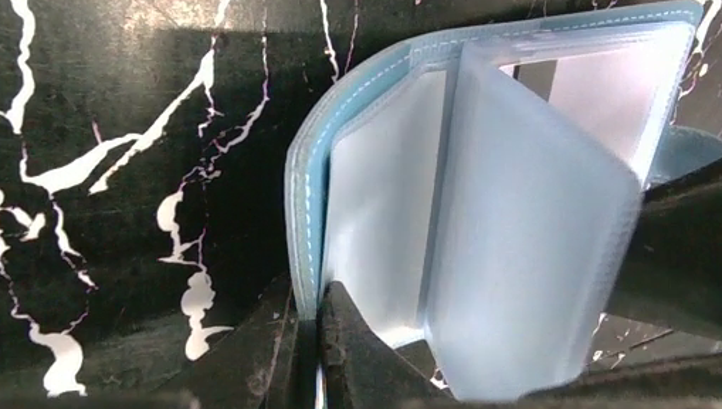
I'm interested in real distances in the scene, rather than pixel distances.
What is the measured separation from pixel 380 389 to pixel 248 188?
72mm

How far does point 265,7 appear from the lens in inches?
4.80

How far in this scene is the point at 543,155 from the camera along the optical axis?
4.96 inches

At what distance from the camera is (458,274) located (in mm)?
158

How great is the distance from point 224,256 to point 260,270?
12 millimetres

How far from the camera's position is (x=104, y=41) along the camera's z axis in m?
0.11

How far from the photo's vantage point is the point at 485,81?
140 millimetres

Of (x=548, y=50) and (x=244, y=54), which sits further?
(x=548, y=50)

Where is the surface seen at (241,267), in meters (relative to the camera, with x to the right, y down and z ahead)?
(-0.030, 0.016, 0.151)

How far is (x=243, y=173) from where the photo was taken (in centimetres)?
13.8

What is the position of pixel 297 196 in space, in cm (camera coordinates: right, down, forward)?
(-1.2, -0.1, 11.6)

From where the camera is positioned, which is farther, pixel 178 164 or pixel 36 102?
pixel 178 164

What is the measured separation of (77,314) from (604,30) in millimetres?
153

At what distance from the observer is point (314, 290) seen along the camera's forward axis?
122mm

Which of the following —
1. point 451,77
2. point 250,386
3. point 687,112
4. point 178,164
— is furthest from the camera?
point 687,112

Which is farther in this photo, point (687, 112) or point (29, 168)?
point (687, 112)

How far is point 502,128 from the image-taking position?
137mm

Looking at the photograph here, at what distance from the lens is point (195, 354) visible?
15.7 centimetres

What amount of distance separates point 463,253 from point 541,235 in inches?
1.16

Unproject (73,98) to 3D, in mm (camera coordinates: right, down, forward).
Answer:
(-53, -19, 109)

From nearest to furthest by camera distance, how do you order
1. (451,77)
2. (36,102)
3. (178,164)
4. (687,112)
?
(36,102) → (178,164) → (451,77) → (687,112)

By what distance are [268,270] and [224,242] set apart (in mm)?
17

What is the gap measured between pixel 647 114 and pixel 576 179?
0.08 meters
